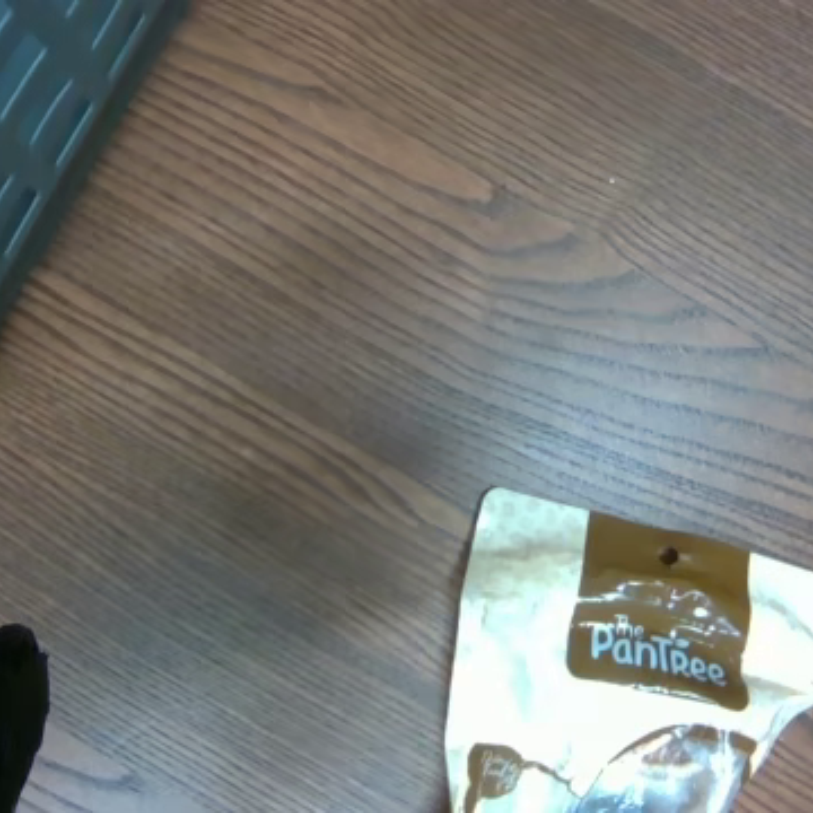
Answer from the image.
Please report the left/right offset of the beige Pantree pouch at (647, 635) from the gripper.
A: left by 9 cm
B: right by 9 cm
-> B: right by 9 cm
What's the remaining forward stroke to the beige Pantree pouch at (647, 635)?
A: 4 cm
B: 8 cm
C: 26 cm
D: 14 cm
-> D: 14 cm
